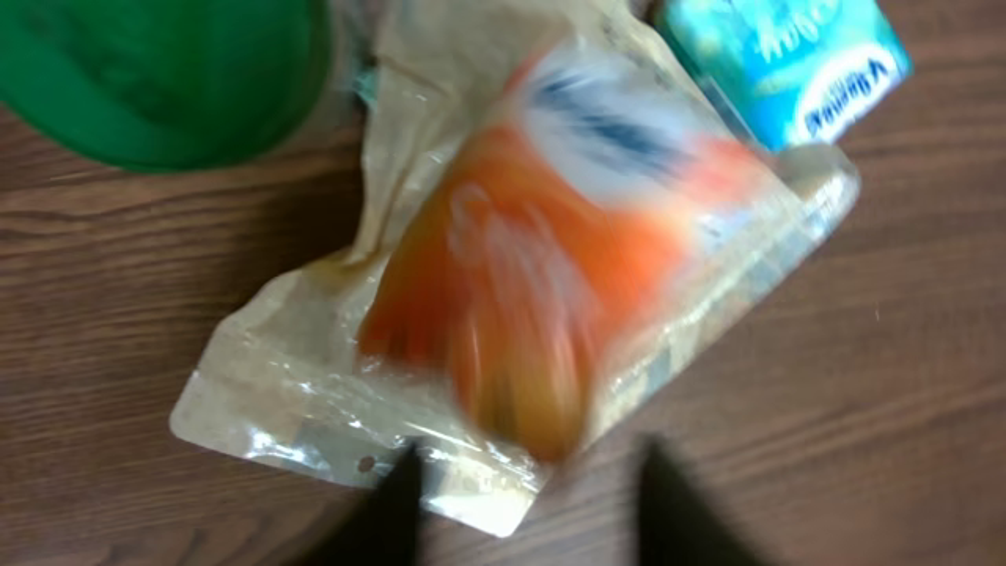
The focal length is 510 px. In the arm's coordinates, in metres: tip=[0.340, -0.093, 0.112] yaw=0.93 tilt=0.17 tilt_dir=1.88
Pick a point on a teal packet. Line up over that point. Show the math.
Teal packet: at (794, 63)
Where the gripper would land: (474, 274)
Offset right in the picture: about 0.103 m
Offset up in the picture: about 0.079 m
Picture right, in the arm's axes = (cos(yaw), sin(yaw)) = (cos(0.93), sin(0.93)) = (0.598, 0.802)
Picture up, in the arm's axes = (-sin(yaw), cos(yaw)) = (-0.802, 0.598)
Move = offset right * picture right + offset up * picture up = 0.103 * (0.598, 0.802) + 0.079 * (-0.802, 0.598) = (-0.002, 0.130) m
Target = tip + move = (0.340, -0.093) + (-0.002, 0.130) = (0.338, 0.037) m
Distance to move = sqrt((-0.002)^2 + 0.130^2) = 0.130 m
Lined up before the move (within 0.02 m)? 0.130 >= 0.02, so no
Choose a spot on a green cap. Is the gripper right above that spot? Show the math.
Green cap: at (168, 85)
Where the gripper would land: (474, 274)
Offset right in the picture: about -0.063 m
Offset up in the picture: about 0.066 m
Picture right, in the arm's axes = (cos(yaw), sin(yaw)) = (cos(0.93), sin(0.93)) = (0.598, 0.802)
Picture up, in the arm's axes = (-sin(yaw), cos(yaw)) = (-0.802, 0.598)
Move = offset right * picture right + offset up * picture up = -0.063 * (0.598, 0.802) + 0.066 * (-0.802, 0.598) = (-0.091, -0.011) m
Target = tip + move = (0.340, -0.093) + (-0.091, -0.011) = (0.249, -0.104) m
Distance to move = sqrt((-0.091)^2 + (-0.011)^2) = 0.092 m
Lined up (within 0.02 m)? 0.092 >= 0.02, so no
